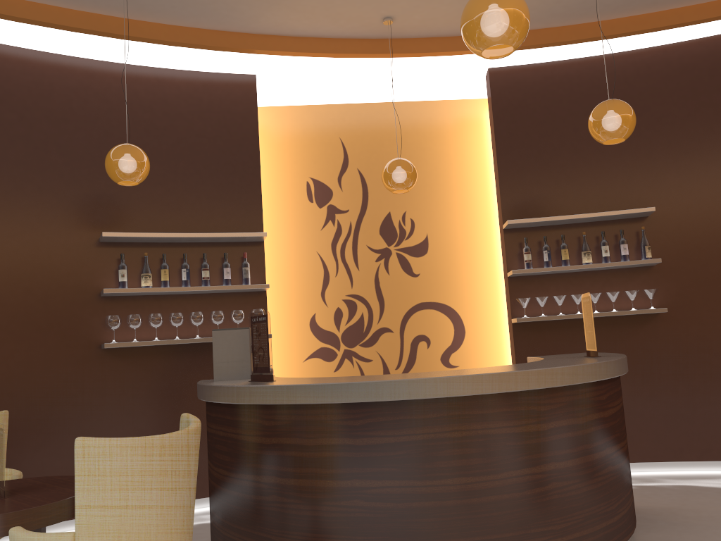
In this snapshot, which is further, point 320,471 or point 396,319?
point 396,319

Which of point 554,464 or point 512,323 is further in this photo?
point 512,323

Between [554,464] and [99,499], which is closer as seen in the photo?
[99,499]

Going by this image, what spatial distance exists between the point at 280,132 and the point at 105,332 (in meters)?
2.73

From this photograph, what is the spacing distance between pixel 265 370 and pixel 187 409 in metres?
1.86

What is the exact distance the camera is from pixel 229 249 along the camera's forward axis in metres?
5.49

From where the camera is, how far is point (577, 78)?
584 centimetres

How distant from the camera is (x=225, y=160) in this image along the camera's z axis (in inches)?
220

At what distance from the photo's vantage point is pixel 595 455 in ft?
11.0

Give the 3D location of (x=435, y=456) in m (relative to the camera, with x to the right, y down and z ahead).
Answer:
(0.36, 0.90, 3.04)

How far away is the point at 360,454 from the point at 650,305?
11.7 feet

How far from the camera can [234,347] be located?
413 cm

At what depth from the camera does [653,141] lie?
5640mm

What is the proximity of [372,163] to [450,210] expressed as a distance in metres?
0.95

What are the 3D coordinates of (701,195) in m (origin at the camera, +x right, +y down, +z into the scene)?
(3.00, -0.66, 5.49)

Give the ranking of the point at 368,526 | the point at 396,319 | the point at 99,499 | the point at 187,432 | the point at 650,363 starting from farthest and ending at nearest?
the point at 396,319, the point at 650,363, the point at 368,526, the point at 187,432, the point at 99,499

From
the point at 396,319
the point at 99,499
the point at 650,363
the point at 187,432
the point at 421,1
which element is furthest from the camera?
the point at 396,319

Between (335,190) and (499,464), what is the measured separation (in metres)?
3.96

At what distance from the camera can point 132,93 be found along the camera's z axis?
5363 millimetres

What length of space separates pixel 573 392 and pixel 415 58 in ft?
12.1

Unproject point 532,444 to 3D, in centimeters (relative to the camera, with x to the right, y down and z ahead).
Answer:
(87, 87, 314)

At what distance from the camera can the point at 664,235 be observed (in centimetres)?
554

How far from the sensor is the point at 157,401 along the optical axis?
202 inches
